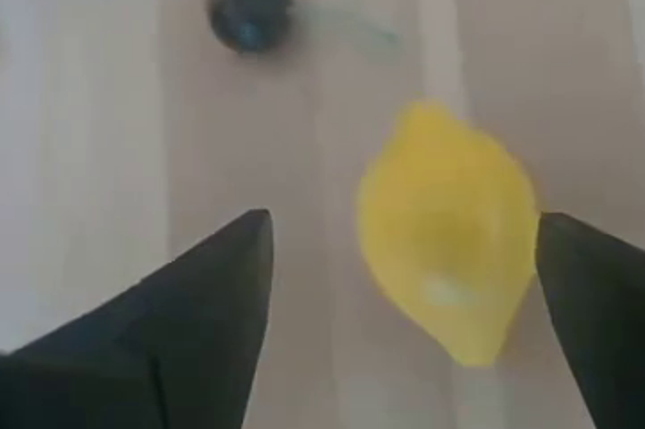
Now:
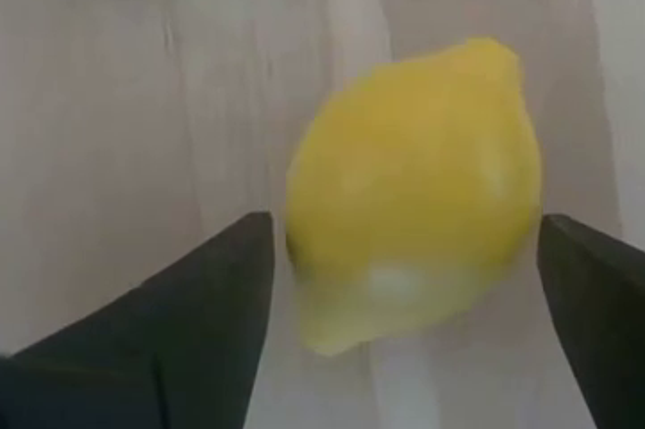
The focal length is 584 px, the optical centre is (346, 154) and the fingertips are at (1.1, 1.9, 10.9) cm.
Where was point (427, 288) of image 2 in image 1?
[468, 295]
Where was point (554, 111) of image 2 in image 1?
[606, 151]
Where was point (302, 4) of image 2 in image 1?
[402, 76]
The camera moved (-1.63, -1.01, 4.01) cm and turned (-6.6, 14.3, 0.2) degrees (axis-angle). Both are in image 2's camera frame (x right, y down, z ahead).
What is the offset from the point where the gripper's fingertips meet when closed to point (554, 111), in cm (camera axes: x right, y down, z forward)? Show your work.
Match in image 1: (606, 151)
Lens distortion: small
Without the rotation = (606, 151) rotated by (6.6, -14.3, -0.2) degrees = (447, 85)
Disparity in x = 447 - 554 = -107 px
Pixels from centre = 447 - 346 = 101 px
Depth = (focal length × move right - pixels from centre × move ahead) / disparity = (584 × (-1.63) - 101 × 4.01) / (-107) = (-951.92 - 405.01) / (-107) = -1356.93 / (-107) = 12.7 cm
Right of the camera = (x - centre x) × depth / focal length = (554 - 346) × 12.7 / 584 = 4.5 cm
Down from the camera = (y - centre y) × depth / focal length = (111 - 154) × 12.7 / 584 = -0.9 cm
From the fingertips = (right, down, depth) - fingertips = (4.5, -0.9, 12.7) - (1.1, 1.9, 10.9) = (3.4, -2.8, 1.8) cm
Would the fingertips close on that exact spot? no
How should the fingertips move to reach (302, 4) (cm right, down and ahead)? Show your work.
Match in image 1: (402, 76)
Lens distortion: small
Without the rotation = (402, 76) rotated by (6.6, -14.3, -0.2) degrees = (254, 5)
Disparity in x = 254 - 302 = -48 px
Pixels from centre = 254 - 346 = -92 px
Depth = (focal length × move right - pixels from centre × move ahead) / disparity = (584 × (-1.63) - (-92) × 4.01) / (-48) = (-951.92 - (-368.92)) / (-48) = -583 / (-48) = 12.1 cm
Right of the camera = (x - centre x) × depth / focal length = (302 - 346) × 12.1 / 584 = -0.9 cm
Down from the camera = (y - centre y) × depth / focal length = (4 - 154) × 12.1 / 584 = -3.1 cm
From the fingertips = (right, down, depth) - fingertips = (-0.9, -3.1, 12.1) - (1.1, 1.9, 10.9) = (-2.0, -5.0, 1.2) cm
Would the fingertips close on that exact spot? no
